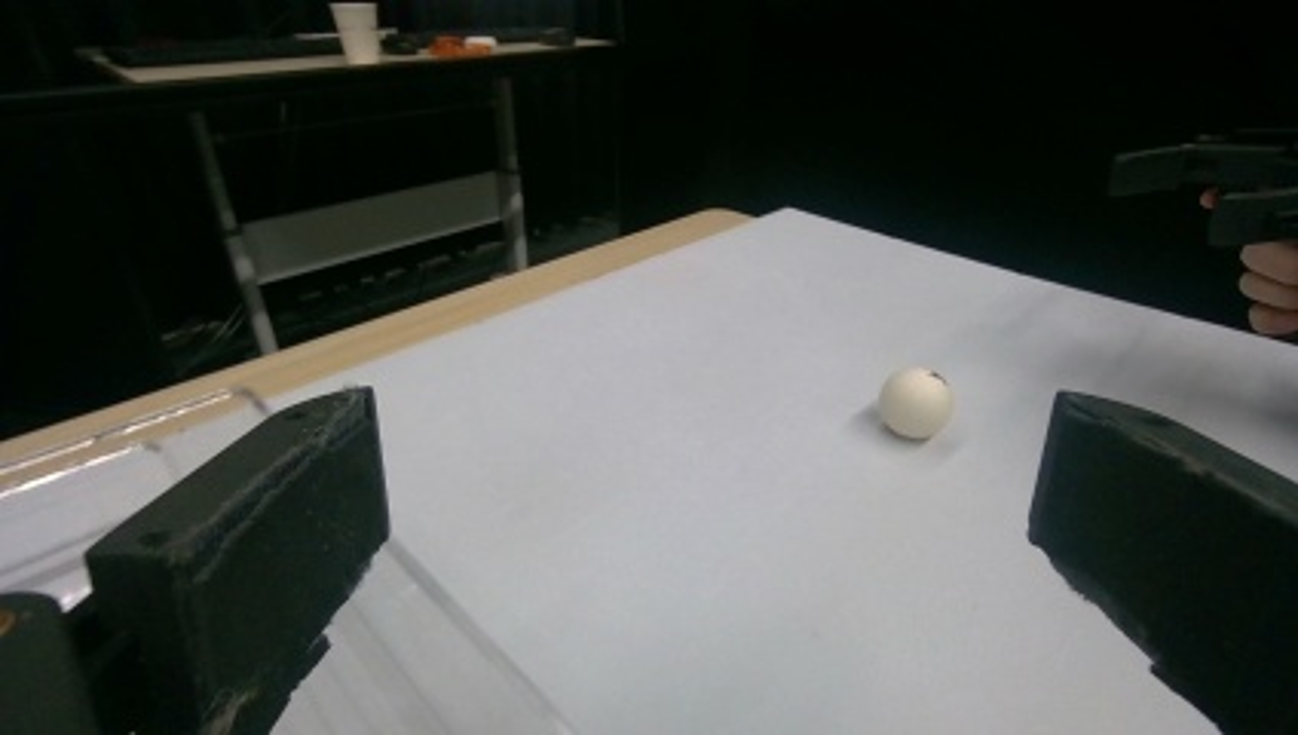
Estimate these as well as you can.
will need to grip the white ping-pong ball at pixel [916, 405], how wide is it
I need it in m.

0.038m

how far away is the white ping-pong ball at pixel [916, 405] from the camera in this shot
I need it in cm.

36.3cm

